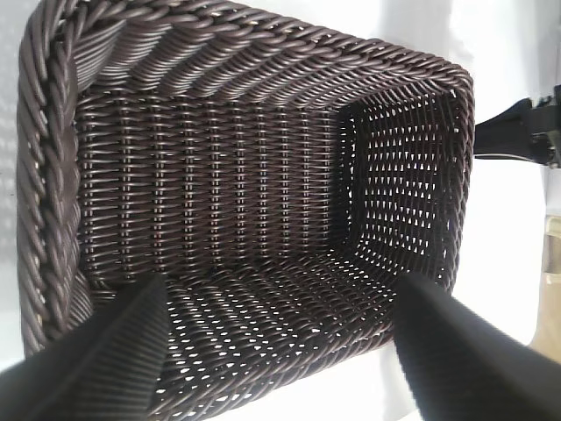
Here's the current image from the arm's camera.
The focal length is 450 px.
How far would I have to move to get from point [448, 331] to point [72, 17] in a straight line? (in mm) 155
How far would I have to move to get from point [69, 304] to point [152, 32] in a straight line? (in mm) 114
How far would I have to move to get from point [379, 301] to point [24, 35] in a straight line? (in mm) 256
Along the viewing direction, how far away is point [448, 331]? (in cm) 9.4
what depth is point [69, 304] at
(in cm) 18.2
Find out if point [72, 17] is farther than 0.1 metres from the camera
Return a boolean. True
